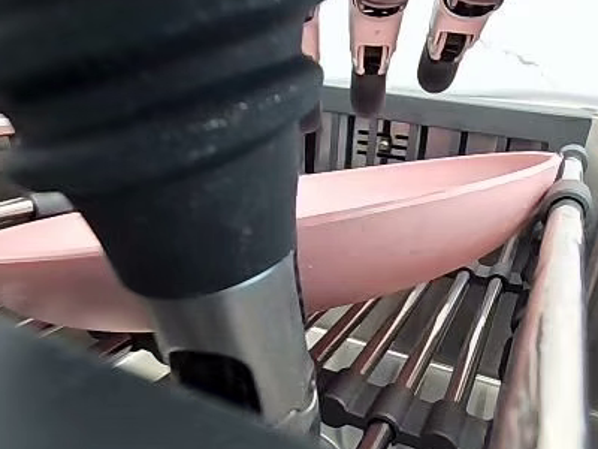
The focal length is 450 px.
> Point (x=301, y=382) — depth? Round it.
~7 centimetres
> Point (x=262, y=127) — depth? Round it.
~6 centimetres
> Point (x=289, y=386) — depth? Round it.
~7 centimetres
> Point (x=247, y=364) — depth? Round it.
~6 centimetres
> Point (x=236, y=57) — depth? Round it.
~5 centimetres
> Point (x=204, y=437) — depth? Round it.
~4 centimetres
